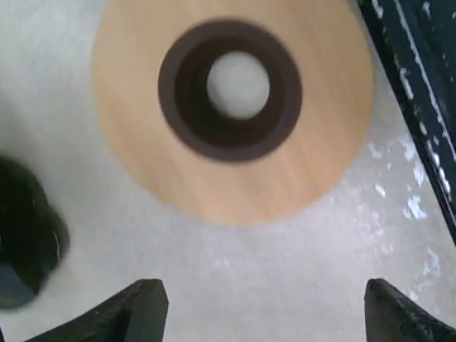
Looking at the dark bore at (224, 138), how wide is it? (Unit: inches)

Approximately 2.3 in.

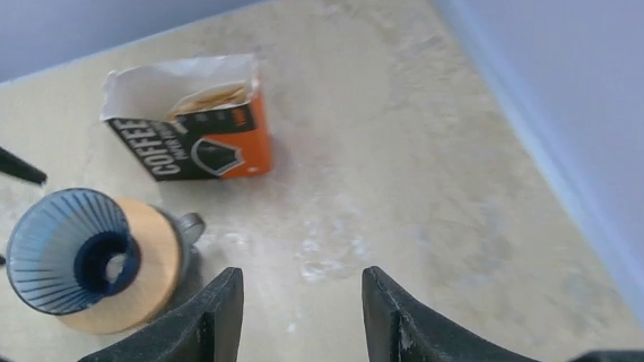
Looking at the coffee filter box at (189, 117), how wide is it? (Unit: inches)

Approximately 5.5 in.

